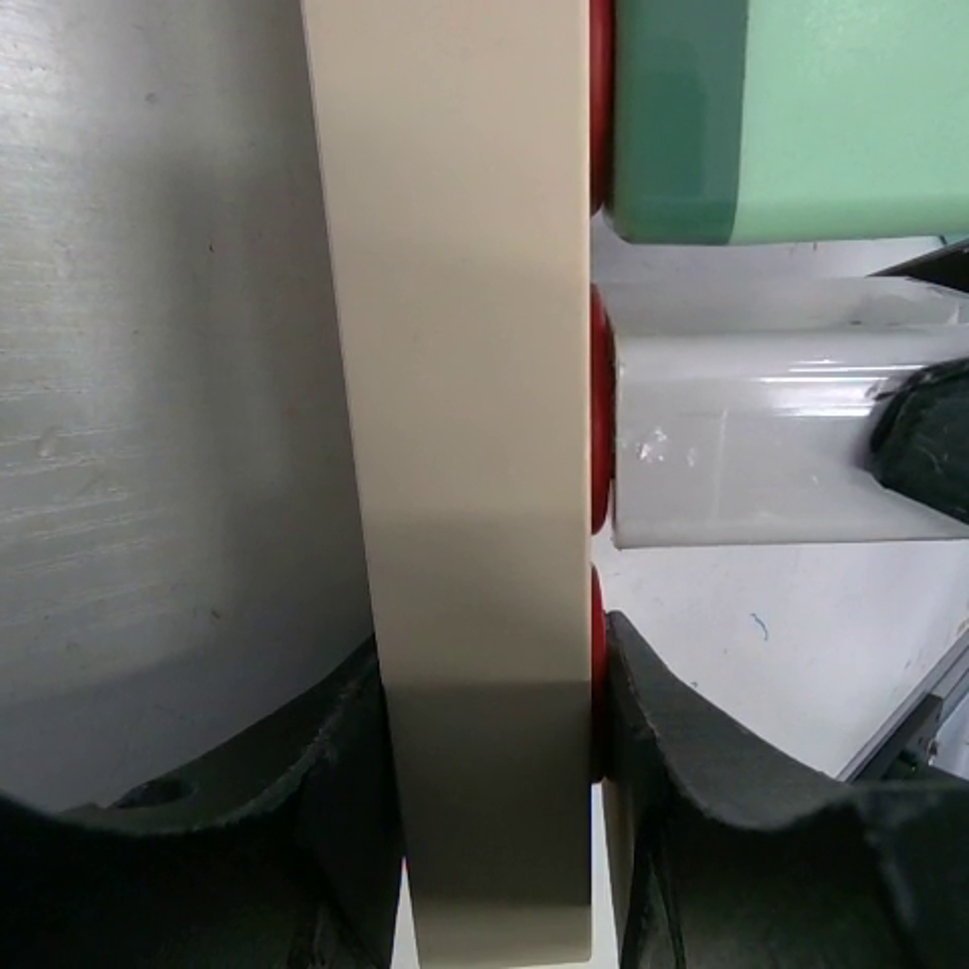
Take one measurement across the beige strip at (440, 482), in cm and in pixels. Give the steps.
Physical span ≈ 2.7 cm
Opposite edges: (360, 483), (586, 481)
Span in the image = √((586 − 360)² + (483 − 481)²) = 226 px
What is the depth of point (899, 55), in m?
0.08
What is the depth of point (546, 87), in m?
0.08
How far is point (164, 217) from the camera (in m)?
0.10
